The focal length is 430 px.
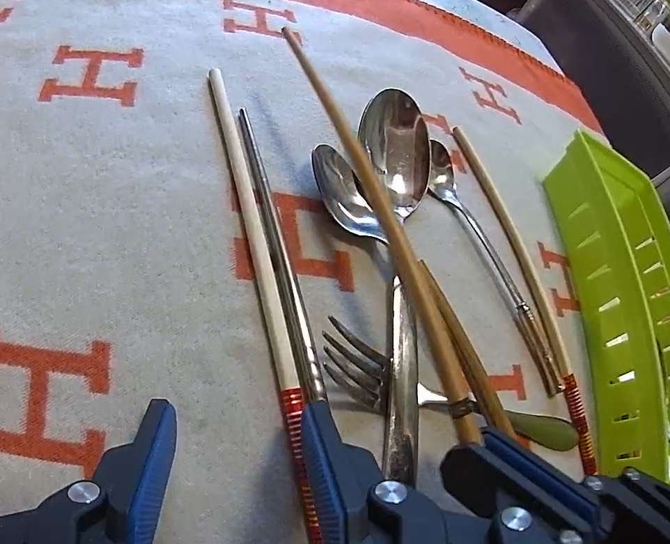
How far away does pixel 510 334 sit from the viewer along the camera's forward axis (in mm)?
192

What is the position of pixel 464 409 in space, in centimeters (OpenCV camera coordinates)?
(4.2, 4.1, 12.4)

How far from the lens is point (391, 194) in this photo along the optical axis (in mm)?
183

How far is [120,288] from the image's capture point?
0.13 m

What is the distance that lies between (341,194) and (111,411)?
11.7 centimetres

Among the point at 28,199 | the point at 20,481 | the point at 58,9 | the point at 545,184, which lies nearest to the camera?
the point at 20,481

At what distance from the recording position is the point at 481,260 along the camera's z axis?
204mm

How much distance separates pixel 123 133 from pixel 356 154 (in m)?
0.10

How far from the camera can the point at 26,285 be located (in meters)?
0.11

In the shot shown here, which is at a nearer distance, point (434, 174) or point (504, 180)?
point (434, 174)

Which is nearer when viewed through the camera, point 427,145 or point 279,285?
point 279,285

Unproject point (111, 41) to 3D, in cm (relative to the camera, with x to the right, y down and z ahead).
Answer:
(-10.6, -12.1, 17.4)

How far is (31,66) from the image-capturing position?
15.0 cm

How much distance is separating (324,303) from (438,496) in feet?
0.29

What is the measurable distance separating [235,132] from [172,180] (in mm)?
36

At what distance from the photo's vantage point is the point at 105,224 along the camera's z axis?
0.443ft

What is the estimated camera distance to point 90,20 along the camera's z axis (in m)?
0.18

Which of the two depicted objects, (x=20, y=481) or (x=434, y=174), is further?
(x=434, y=174)

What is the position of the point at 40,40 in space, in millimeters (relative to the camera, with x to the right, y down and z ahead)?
(-143, -125, 158)

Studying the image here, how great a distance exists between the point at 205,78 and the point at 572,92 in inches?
16.10

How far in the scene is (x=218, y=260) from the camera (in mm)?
148

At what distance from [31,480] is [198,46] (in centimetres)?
20.9

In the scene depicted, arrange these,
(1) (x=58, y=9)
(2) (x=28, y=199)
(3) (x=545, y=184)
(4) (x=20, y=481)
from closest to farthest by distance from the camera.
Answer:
(4) (x=20, y=481) → (2) (x=28, y=199) → (1) (x=58, y=9) → (3) (x=545, y=184)
